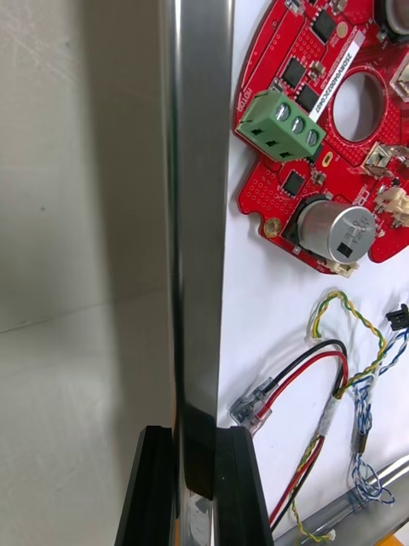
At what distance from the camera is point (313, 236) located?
119mm

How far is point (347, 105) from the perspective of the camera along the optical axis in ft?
0.389

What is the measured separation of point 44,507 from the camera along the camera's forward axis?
121 millimetres

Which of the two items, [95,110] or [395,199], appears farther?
[395,199]

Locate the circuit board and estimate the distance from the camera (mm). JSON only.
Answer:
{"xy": [333, 127], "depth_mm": 117}

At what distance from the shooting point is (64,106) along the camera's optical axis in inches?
3.09

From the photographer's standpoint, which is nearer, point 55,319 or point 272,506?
point 55,319

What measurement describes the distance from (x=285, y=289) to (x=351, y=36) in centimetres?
9.2

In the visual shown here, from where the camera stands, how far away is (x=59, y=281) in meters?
0.094

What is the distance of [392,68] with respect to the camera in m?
0.112

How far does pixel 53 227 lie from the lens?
8.7 centimetres

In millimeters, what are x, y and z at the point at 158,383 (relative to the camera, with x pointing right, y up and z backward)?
(-14, -41, -125)

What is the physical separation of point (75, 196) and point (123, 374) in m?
0.062

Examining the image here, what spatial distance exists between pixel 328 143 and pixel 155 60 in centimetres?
6.7

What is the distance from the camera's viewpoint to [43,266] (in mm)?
90

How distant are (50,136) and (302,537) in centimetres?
30.2

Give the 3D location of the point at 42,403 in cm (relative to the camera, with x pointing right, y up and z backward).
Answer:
(-4.9, -4.1, -10.5)

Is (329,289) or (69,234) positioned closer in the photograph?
(69,234)
